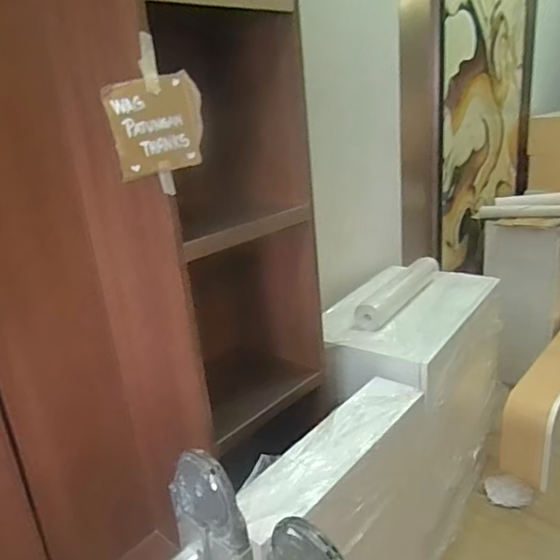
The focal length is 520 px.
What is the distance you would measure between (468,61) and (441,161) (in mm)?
480

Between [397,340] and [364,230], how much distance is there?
0.828 metres

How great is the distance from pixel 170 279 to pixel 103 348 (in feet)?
1.334

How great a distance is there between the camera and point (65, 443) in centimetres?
134.9

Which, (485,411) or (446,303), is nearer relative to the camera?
(446,303)

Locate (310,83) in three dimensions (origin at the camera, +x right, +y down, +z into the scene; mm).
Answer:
(123, -799, 2098)

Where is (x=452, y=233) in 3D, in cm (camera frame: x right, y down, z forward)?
(90.4, -24.2, 270.6)

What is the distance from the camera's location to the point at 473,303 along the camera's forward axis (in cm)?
187.1

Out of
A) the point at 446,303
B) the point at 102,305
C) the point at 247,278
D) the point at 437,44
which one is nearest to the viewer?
the point at 102,305

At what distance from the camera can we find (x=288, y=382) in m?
1.505

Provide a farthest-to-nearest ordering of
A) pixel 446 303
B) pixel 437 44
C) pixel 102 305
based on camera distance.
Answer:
pixel 437 44, pixel 446 303, pixel 102 305

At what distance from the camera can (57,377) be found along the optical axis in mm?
1335

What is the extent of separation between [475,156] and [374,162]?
78.1 centimetres

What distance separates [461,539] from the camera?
2.050 m

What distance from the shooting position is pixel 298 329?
1466mm

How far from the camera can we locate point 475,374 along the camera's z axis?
6.389ft

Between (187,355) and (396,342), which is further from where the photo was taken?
(396,342)

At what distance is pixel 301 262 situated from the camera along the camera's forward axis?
1399mm

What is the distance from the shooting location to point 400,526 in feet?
5.037

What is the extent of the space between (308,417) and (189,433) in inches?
20.17

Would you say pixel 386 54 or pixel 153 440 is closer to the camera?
pixel 153 440

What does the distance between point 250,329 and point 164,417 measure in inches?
13.59

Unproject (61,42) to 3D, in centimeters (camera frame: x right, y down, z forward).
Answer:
(-48.1, -52.3, 113.9)
